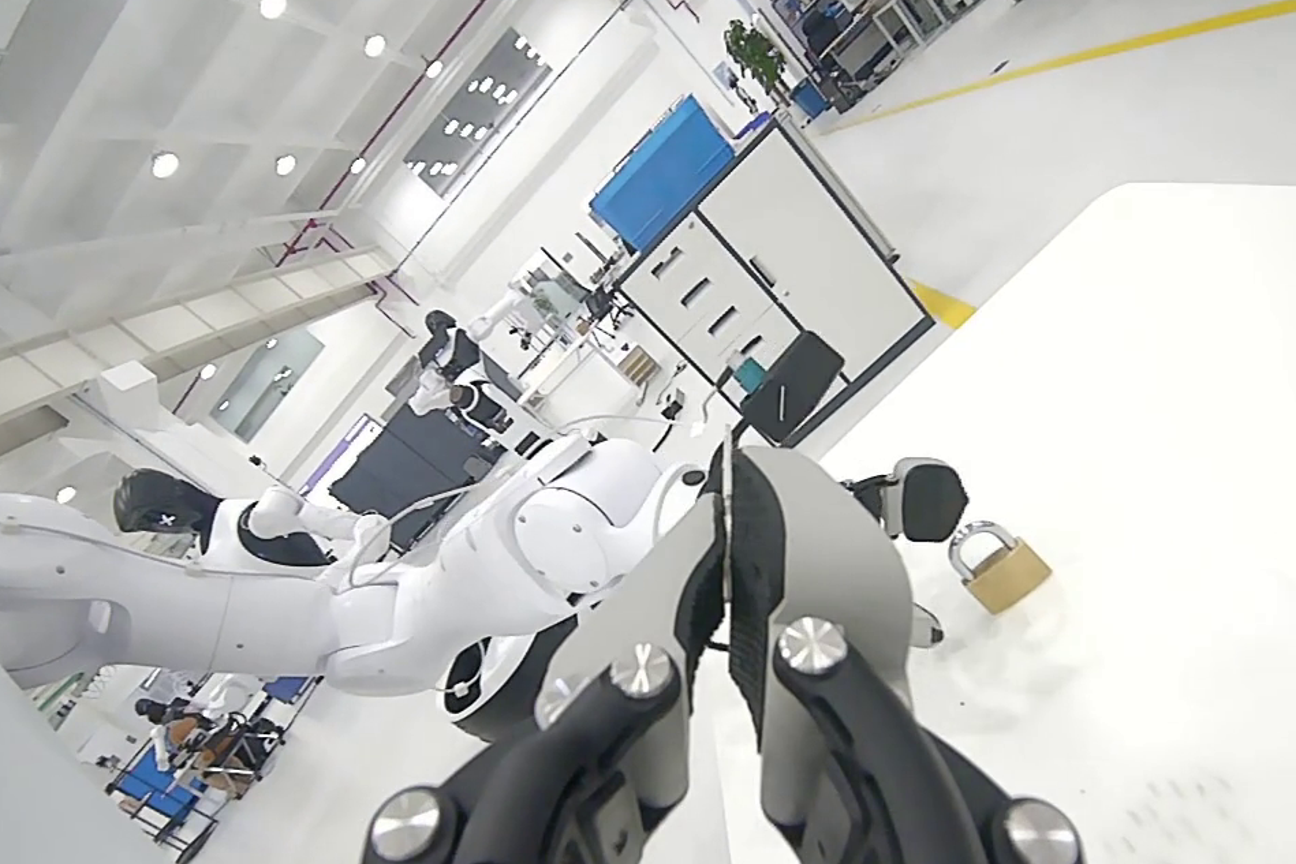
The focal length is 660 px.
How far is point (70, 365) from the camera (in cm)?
396.4
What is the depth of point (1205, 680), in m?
0.287
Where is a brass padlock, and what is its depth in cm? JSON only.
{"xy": [1011, 572], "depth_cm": 38.8}
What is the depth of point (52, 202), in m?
3.433
